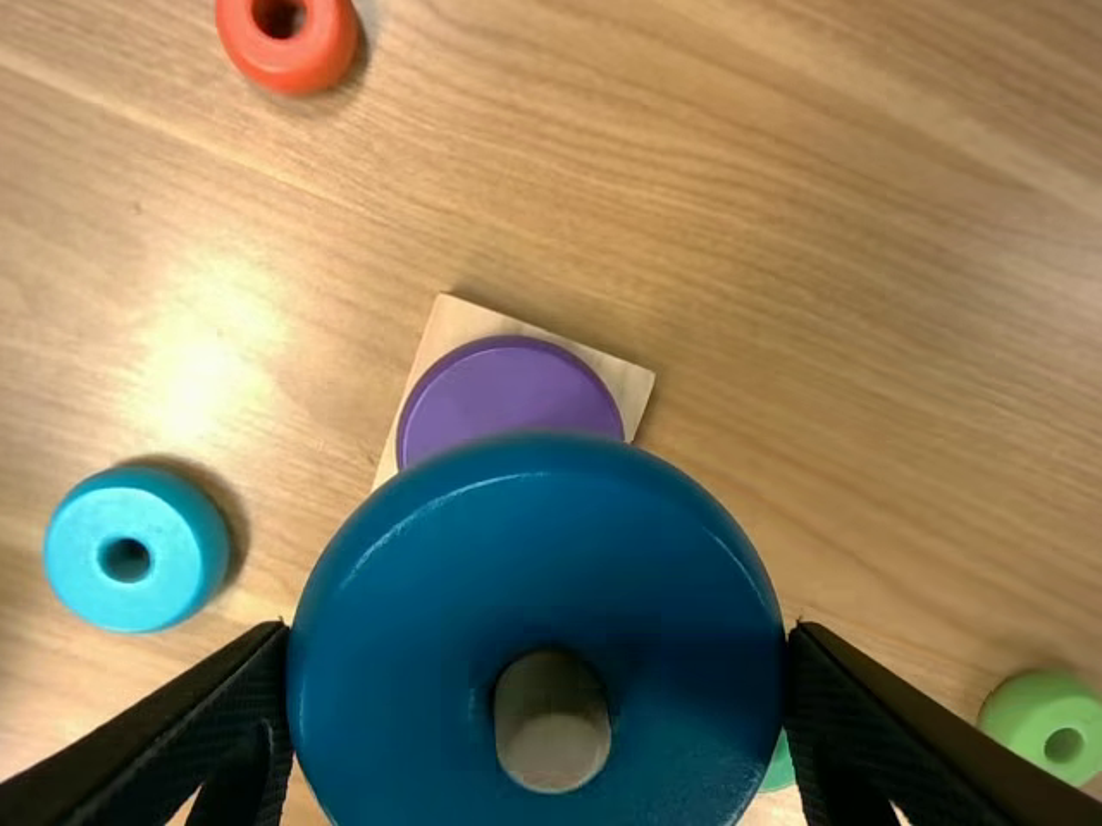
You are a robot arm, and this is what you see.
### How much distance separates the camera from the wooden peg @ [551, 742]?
About 75 millimeters from the camera.

